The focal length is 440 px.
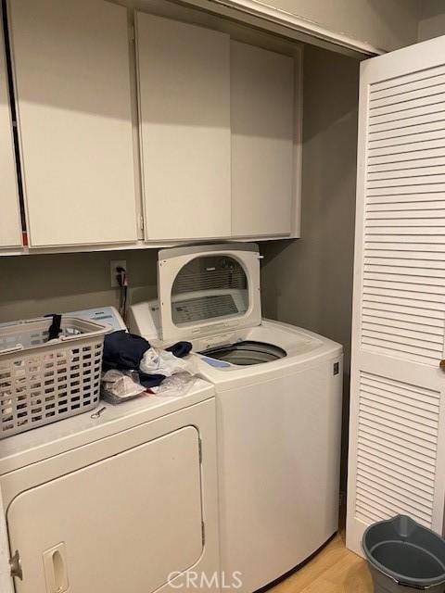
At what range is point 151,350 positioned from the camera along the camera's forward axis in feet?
5.14

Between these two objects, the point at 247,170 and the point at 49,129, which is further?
the point at 247,170

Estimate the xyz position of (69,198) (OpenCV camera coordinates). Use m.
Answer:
(-0.54, -0.34, 1.55)

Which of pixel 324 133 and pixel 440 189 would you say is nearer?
pixel 440 189

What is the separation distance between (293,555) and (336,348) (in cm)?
92

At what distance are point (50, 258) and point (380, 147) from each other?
1.43 m

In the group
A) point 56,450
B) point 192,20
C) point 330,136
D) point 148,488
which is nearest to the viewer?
point 56,450

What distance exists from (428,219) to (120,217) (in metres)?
1.14

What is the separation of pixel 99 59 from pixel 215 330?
3.92 ft

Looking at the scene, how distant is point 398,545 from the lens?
1760 mm

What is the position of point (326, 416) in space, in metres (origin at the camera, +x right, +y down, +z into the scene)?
(0.46, 0.53, 1.95)

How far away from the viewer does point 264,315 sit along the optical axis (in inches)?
110

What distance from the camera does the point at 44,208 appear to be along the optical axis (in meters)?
1.50

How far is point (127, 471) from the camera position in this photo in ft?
4.34

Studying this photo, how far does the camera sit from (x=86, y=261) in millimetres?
2021

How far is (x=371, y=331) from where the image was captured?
1.83 metres

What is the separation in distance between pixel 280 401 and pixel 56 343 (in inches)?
36.1

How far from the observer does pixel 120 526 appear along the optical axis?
132 cm

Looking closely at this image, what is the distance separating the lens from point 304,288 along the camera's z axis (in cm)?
251

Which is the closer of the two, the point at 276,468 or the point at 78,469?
the point at 78,469

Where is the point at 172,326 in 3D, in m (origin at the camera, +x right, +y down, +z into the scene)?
(-0.22, 0.13, 1.93)

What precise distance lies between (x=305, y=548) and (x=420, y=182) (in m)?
1.63

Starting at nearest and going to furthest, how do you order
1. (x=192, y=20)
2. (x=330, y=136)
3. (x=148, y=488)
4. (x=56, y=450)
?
(x=56, y=450), (x=148, y=488), (x=192, y=20), (x=330, y=136)
